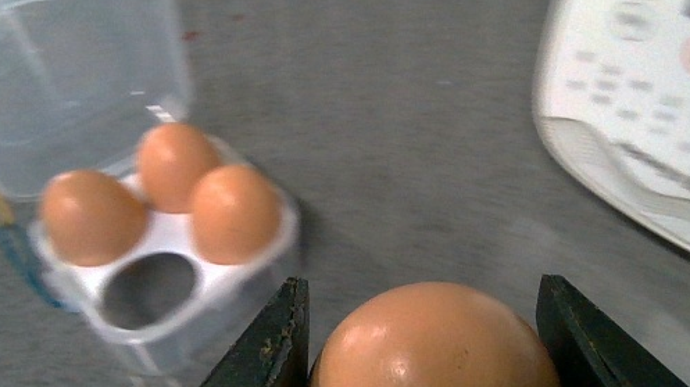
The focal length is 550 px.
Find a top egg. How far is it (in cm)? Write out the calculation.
Location: (175, 154)
Edge pixels: (149, 199), (196, 129)
Size in the image = sqrt((196 - 149)^2 + (199 - 129)^2) = 84 px
Physical size: about 4.1 cm
Depth = focal length * physical size / size in the image = 550 * 4.1 / 84 = 26.8 cm
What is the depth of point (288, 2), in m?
0.501
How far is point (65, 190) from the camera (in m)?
0.238
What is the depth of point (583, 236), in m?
0.282
